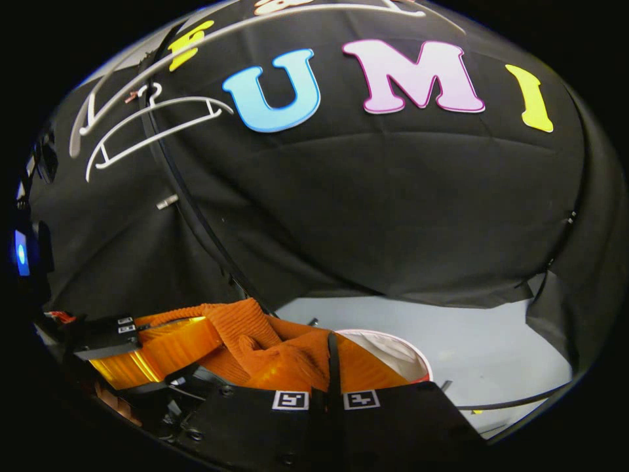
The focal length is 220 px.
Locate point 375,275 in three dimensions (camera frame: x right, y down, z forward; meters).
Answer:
(0.286, 0.207, 0.938)

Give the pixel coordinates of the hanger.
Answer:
(158,120)

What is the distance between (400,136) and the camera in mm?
499

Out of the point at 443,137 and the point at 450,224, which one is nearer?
the point at 443,137

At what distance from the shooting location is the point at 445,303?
3.045 ft

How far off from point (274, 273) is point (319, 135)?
868mm

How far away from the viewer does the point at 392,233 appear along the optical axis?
0.75 m

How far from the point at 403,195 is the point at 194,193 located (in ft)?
2.87

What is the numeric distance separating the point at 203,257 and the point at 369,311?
3.406ft

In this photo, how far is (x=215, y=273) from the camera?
119.7 centimetres

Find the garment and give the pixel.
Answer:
[242, 328]

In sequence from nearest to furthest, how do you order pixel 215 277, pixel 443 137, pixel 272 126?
pixel 443 137, pixel 272 126, pixel 215 277

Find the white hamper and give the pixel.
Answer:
(407, 351)

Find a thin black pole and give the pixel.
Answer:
[190, 204]

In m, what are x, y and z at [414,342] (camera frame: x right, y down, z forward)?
(0.509, 0.620, 0.860)

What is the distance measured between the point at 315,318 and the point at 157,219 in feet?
3.66

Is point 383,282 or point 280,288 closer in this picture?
point 383,282

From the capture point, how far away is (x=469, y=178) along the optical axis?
50.2 cm

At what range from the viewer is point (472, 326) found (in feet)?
2.56

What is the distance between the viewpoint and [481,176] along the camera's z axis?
0.48 m

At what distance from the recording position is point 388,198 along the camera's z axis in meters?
0.66
